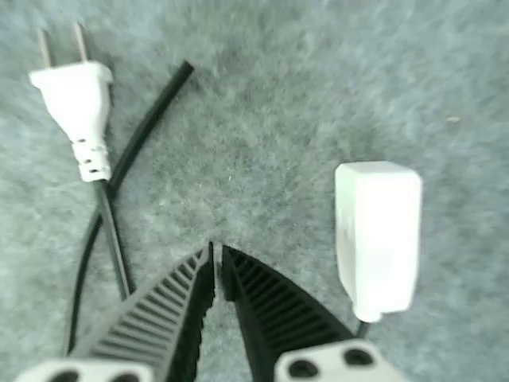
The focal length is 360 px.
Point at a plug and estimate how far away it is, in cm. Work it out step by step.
Location: (75, 89)
Edges: (52, 116), (108, 86)
Size in the image = sqrt((108 - 52)^2 + (116 - 86)^2) = 64 px
Actual size ≈ 2.2 cm
Depth = focal length * actual size / size in the image = 360 * 2.2 / 64 = 12.4 cm
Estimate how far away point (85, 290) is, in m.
0.146
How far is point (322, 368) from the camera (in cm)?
7.1
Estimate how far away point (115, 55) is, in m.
0.132
